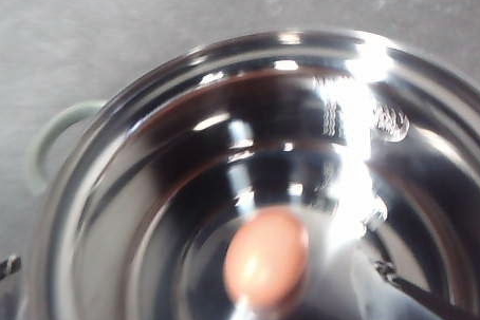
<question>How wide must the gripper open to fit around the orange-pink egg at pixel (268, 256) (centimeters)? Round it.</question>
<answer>roughly 4 cm</answer>
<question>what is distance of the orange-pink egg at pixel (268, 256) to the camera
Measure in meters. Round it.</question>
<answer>I'd say 0.26 m.</answer>
